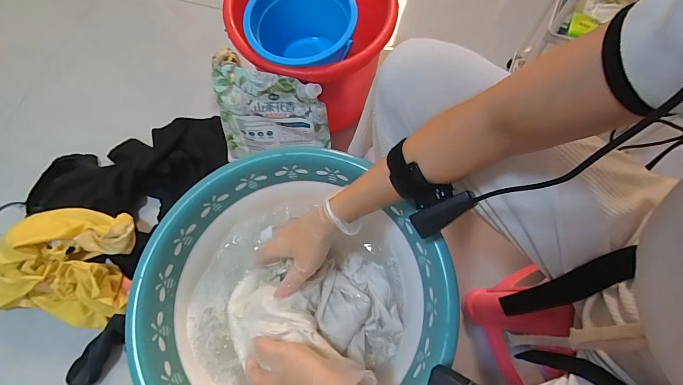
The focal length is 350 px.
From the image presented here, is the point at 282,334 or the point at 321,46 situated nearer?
the point at 282,334

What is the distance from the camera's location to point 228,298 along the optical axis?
0.485m

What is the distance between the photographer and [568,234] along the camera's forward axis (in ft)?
1.353

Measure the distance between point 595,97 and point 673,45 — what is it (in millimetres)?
47

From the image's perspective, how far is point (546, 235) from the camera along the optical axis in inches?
16.57

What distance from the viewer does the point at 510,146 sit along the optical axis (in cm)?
32.5

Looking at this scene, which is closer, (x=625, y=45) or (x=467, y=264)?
(x=625, y=45)

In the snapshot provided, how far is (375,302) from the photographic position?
0.483 meters

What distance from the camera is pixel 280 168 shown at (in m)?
0.481

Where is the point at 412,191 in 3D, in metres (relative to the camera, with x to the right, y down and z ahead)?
(0.075, -0.001, 0.371)

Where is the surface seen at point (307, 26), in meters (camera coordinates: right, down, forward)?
(-0.075, -0.368, 0.777)

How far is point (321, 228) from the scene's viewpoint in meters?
0.414

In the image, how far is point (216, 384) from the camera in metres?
0.445

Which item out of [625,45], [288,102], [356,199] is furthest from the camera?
[288,102]

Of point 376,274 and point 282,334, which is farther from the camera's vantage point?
point 376,274

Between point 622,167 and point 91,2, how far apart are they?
1.456 meters

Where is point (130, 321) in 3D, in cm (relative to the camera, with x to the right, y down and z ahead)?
(-23.7, 14.5, 40.1)

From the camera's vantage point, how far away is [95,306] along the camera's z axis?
729 mm

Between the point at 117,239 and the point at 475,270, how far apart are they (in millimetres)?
761

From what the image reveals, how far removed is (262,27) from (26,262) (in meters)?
0.689

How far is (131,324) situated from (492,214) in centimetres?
44.1

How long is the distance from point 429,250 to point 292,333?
7.66 inches

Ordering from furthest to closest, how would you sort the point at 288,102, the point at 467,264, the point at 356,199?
the point at 467,264
the point at 288,102
the point at 356,199
